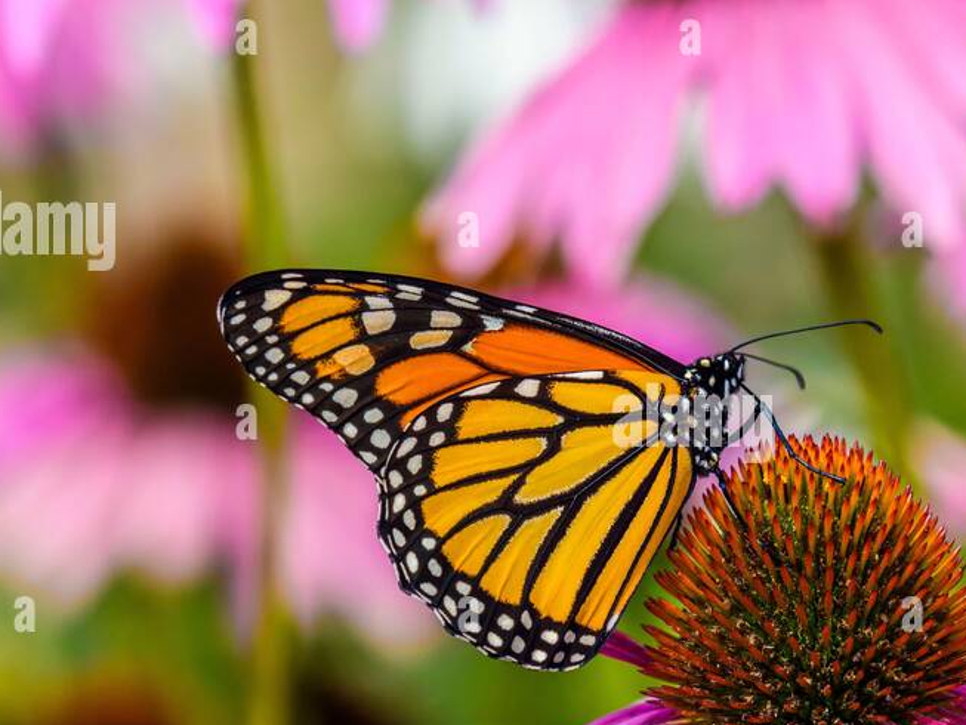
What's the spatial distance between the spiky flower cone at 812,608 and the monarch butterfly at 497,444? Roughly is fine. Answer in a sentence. The distance from the spiky flower cone at 812,608 to the monarch butterfly at 497,444 is 0.08 m.
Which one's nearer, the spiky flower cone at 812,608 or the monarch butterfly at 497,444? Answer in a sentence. Of the spiky flower cone at 812,608 and the monarch butterfly at 497,444, the camera is closer to the spiky flower cone.
